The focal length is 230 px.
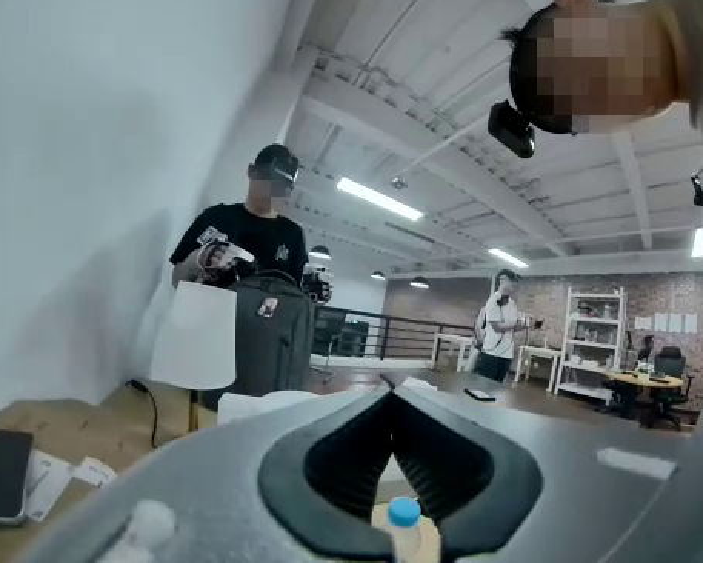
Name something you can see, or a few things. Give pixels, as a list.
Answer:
- bottle (402, 525)

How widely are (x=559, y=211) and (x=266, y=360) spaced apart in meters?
4.129

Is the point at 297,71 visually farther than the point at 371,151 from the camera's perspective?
No

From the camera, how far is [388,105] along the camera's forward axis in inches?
72.48

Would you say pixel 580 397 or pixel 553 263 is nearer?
pixel 580 397

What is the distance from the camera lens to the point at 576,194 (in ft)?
6.919

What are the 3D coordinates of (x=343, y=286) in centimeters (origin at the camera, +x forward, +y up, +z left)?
(497.2, -11.5, 16.8)

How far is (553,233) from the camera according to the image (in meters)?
3.041

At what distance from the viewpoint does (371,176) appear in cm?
325.8

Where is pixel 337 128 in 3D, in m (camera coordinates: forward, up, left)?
(2.389, 1.751, 0.197)

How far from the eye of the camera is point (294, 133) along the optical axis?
260.7cm

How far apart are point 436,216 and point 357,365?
3.044 metres

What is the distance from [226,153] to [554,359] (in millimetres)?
5332

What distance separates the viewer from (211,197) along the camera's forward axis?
3.702 feet

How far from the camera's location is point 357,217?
15.098ft

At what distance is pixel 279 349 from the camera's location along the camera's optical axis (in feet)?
2.127

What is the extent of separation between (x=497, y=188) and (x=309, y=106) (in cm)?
234.4

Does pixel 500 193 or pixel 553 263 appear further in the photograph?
pixel 553 263
